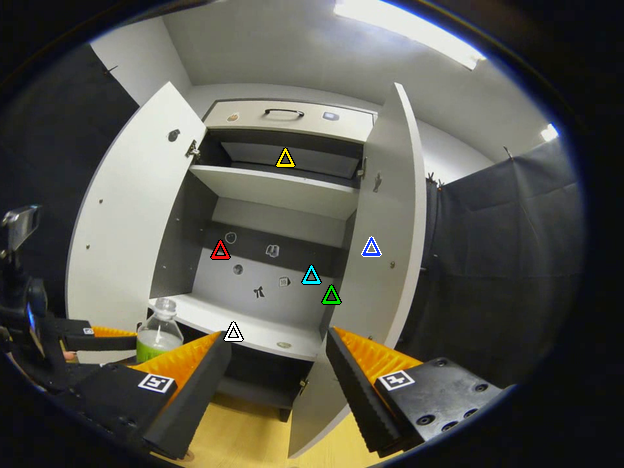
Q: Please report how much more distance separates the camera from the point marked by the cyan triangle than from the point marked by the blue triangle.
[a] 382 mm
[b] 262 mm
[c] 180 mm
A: [a] 382 mm
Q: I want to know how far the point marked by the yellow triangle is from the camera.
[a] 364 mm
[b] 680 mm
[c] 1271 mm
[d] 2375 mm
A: [b] 680 mm
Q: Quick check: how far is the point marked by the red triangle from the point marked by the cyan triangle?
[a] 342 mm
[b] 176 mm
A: [a] 342 mm
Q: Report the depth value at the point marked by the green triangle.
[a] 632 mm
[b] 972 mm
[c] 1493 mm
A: [a] 632 mm
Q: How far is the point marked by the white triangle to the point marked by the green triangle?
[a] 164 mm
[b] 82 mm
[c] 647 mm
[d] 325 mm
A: [d] 325 mm
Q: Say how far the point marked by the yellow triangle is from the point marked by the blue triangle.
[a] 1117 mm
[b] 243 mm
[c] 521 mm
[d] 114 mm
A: [c] 521 mm
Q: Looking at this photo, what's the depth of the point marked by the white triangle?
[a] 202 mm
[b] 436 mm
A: [b] 436 mm
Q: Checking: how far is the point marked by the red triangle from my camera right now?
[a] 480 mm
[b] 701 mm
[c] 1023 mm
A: [b] 701 mm
